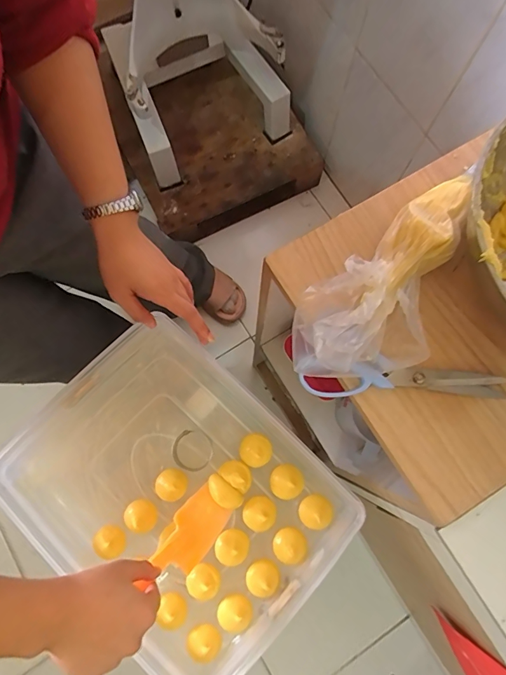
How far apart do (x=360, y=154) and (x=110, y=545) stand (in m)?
0.981

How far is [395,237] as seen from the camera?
38.1 cm

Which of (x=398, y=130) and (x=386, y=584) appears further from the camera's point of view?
(x=386, y=584)

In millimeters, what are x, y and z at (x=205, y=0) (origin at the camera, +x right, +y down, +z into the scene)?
(-108, -759, 903)

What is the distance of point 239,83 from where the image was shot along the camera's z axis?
1140 millimetres

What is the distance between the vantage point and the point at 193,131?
1128 mm

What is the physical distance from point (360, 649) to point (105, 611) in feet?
2.913

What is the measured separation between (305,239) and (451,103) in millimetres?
541

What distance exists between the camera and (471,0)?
591 mm

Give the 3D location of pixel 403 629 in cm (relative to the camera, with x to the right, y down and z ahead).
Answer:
(35.5, 68.9, 94.7)

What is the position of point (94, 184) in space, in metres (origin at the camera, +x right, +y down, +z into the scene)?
(-0.150, -0.145, 0.380)

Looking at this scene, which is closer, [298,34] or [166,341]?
[166,341]

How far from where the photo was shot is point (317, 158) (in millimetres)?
1115

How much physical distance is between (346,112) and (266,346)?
63.1cm

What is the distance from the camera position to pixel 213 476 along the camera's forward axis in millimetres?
512

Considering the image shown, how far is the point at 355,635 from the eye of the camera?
37.86 inches

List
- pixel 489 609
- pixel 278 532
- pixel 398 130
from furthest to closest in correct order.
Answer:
pixel 398 130
pixel 278 532
pixel 489 609

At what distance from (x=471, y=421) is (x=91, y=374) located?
42.5 centimetres

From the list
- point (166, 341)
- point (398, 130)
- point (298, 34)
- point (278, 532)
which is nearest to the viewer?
point (278, 532)

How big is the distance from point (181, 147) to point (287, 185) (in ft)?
1.034

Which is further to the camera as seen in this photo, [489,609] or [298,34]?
[298,34]

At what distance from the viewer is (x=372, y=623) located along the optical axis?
96.2 cm

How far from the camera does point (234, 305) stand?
1103 millimetres
